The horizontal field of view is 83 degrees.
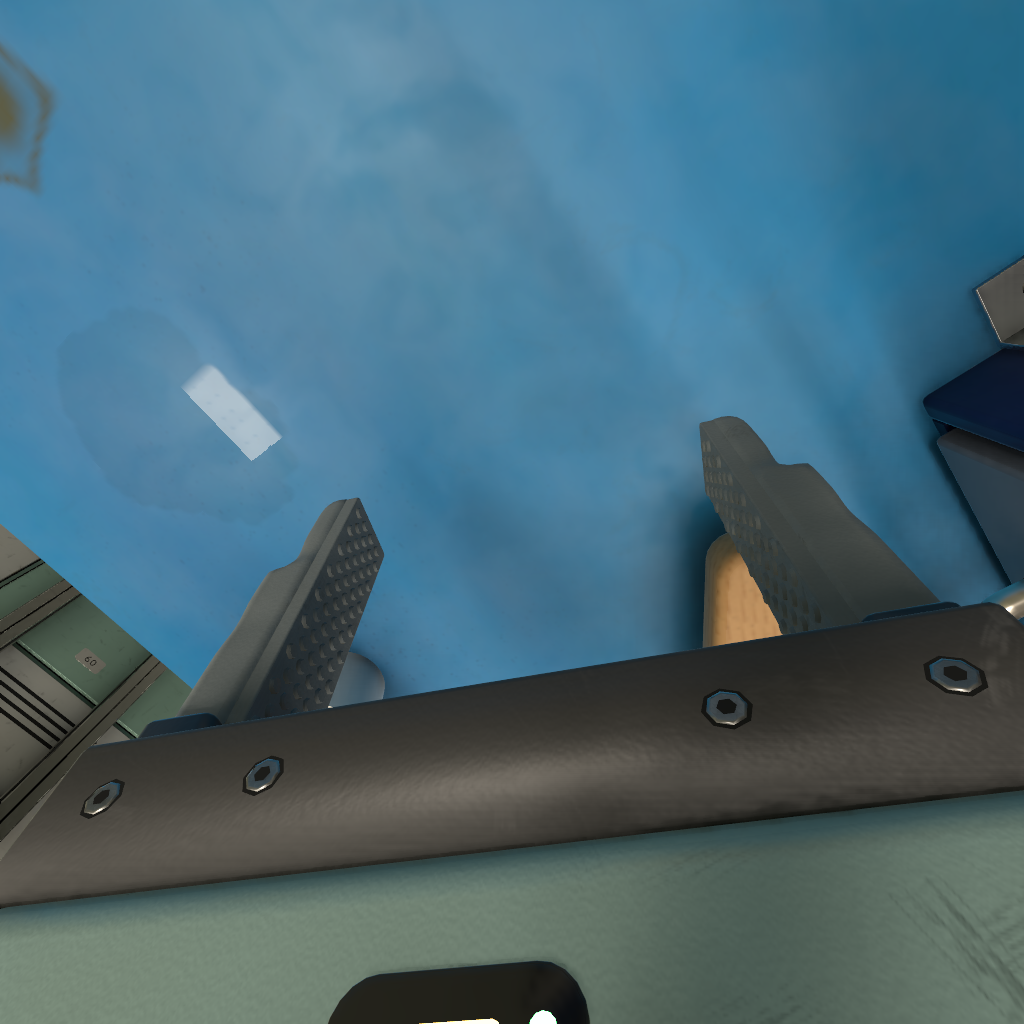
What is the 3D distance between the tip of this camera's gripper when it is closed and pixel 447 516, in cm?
8.9

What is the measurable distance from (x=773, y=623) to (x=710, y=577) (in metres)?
0.03

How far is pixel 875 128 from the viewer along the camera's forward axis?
0.582 ft

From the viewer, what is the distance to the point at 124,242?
202 mm

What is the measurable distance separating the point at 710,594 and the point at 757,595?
0.054 feet

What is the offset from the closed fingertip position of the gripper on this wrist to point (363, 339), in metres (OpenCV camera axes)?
(-0.059, -0.058, 0.058)

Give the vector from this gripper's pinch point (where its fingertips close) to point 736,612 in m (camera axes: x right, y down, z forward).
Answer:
(0.076, 0.041, 0.054)

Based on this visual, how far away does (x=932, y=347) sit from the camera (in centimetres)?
20.1

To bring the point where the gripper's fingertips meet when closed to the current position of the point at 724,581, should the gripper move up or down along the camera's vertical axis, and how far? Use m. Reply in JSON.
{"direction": "down", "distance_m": 0.030}

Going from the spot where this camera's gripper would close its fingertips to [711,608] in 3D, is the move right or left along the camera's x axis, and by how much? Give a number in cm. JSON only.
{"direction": "right", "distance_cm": 6.9}

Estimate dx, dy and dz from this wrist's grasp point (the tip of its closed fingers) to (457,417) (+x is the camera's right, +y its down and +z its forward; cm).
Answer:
(-2.6, -3.1, 6.7)

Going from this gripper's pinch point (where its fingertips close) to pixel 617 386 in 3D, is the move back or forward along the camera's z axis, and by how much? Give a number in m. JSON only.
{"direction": "forward", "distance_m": 0.059}

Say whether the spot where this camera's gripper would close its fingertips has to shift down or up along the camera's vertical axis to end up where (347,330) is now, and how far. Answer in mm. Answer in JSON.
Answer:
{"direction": "up", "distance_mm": 61}

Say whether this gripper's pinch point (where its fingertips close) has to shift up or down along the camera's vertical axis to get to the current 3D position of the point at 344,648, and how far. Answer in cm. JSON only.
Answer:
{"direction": "down", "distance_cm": 3.6}

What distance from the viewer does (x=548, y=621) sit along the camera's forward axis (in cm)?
25.2

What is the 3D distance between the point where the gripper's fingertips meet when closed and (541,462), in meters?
0.07

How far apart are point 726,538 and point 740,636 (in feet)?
0.12

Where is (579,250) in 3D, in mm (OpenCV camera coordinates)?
(23, -89, 195)

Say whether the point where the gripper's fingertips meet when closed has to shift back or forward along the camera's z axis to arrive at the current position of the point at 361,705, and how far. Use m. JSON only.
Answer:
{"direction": "back", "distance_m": 0.083}

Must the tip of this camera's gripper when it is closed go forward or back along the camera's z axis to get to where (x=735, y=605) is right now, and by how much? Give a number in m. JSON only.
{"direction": "forward", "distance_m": 0.053}
